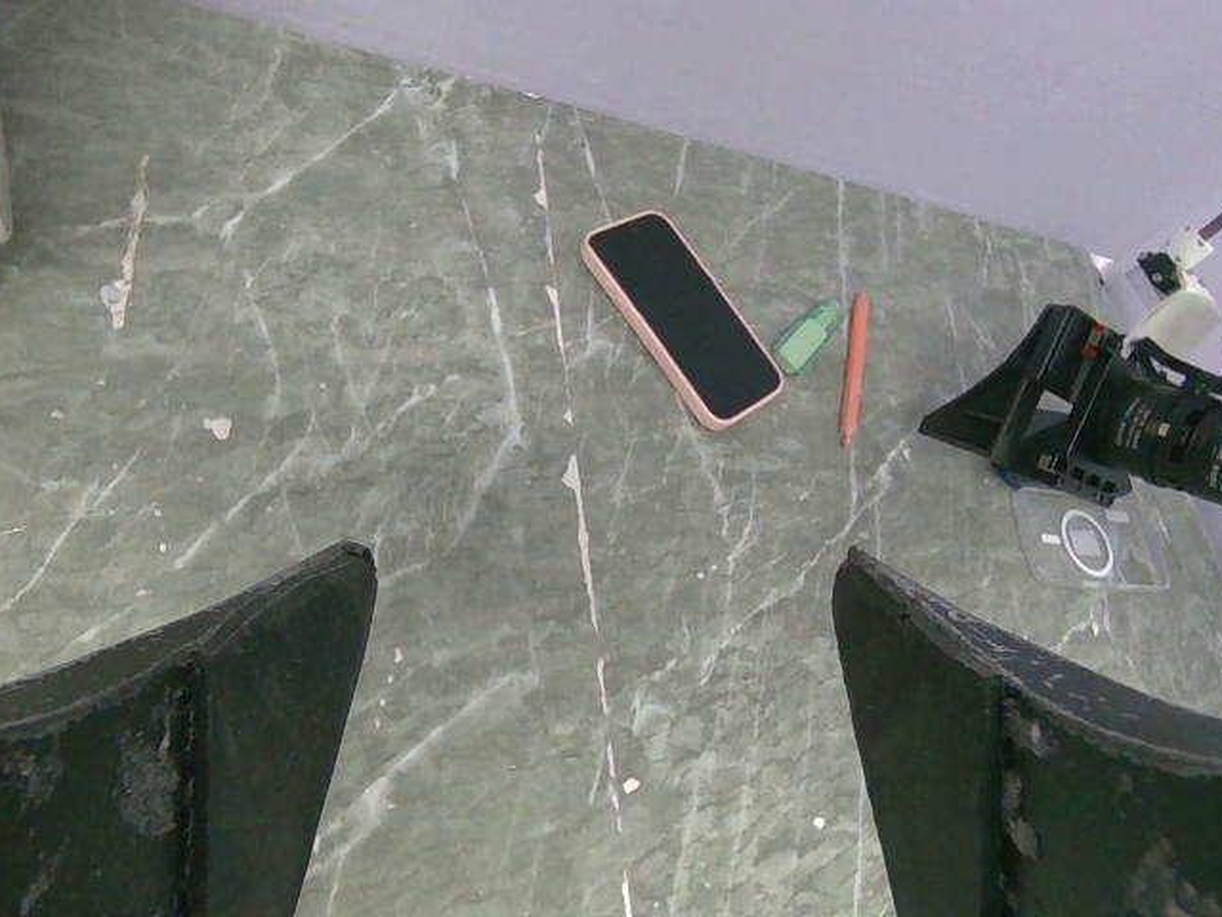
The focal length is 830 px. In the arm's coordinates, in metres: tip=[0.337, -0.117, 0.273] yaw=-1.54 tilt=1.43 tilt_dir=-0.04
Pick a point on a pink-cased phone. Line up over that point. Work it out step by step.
Pink-cased phone: pixel (707, 419)
Where the gripper would land: (352, 773)
Offset right in the image ≈ 0.171 m
Offset up in the image ≈ 0.218 m
Image right, in the arm's axes = (cos(yaw), sin(yaw)) = (cos(-1.54), sin(-1.54)) = (0.031, -1.000)
Image up, in the arm's axes = (-sin(yaw), cos(yaw)) = (1.000, 0.031)
Move = offset right * image right + offset up * image up = 0.171 * (0.031, -1.000) + 0.218 * (1.000, 0.031) = (0.223, -0.164) m
Goal = tip + move = (0.337, -0.117) + (0.223, -0.164) = (0.560, -0.281) m
Distance to move = sqrt(0.223^2 + (-0.164)^2) = 0.277 m
Lined up before moving (within 0.02 m)? 0.277 >= 0.02, so no
